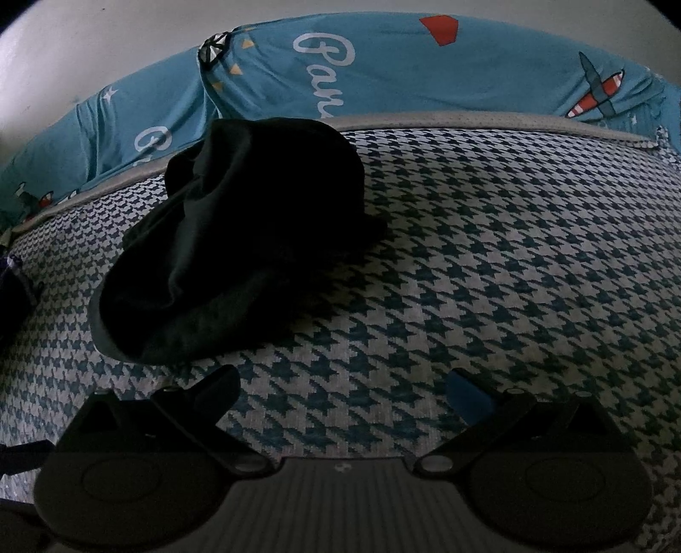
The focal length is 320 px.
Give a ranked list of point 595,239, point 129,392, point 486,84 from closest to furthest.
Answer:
point 129,392 < point 595,239 < point 486,84

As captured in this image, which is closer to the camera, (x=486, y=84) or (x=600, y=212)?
(x=600, y=212)

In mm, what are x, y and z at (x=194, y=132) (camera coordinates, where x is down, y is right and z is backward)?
(-239, -215, -386)

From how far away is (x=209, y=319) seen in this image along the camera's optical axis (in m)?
0.183

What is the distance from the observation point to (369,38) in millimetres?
318

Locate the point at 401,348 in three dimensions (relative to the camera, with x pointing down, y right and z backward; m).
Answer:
(0.030, 0.035, -0.187)

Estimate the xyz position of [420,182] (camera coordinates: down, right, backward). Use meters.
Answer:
(-0.107, 0.072, -0.281)

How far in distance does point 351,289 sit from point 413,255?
0.175 ft

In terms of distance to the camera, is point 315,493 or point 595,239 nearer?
point 315,493

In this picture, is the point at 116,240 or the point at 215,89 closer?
the point at 116,240

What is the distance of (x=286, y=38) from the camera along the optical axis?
0.318m

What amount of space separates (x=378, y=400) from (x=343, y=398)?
0.019 metres

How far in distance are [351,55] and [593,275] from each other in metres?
0.378

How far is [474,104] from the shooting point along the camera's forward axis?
0.363 meters

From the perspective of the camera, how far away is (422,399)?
166 millimetres

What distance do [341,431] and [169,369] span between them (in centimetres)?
12.7

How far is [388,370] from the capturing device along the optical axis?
7.07 inches

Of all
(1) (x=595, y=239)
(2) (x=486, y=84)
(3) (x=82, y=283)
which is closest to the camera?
(1) (x=595, y=239)

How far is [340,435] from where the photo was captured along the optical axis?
159 mm

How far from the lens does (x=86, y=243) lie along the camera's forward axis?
1.026ft

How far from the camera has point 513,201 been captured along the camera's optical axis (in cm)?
25.5

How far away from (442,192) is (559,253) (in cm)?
11.7

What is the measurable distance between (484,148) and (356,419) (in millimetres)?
320
